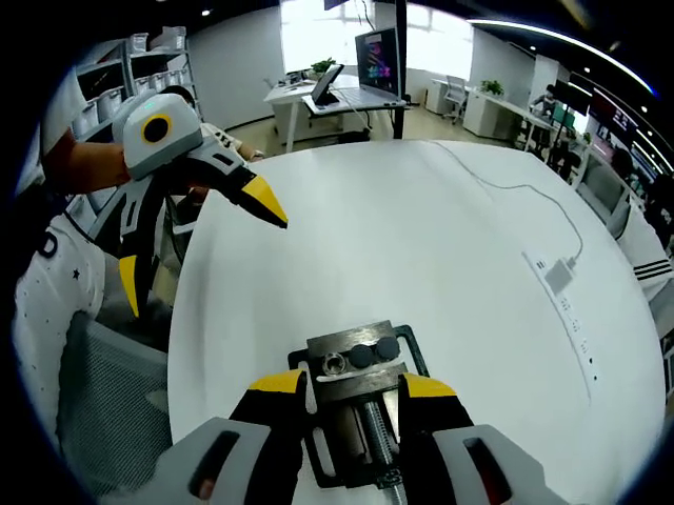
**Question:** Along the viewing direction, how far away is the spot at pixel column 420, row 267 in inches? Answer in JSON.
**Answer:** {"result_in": 11.3}

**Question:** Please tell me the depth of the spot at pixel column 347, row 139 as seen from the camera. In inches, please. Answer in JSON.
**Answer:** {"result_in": 63.3}

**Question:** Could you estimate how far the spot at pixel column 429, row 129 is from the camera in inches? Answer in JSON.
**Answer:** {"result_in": 98.5}

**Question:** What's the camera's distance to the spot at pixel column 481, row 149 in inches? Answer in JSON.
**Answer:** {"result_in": 21.8}

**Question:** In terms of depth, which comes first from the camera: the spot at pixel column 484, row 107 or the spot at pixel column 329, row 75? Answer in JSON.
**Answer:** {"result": "spot at pixel column 329, row 75"}

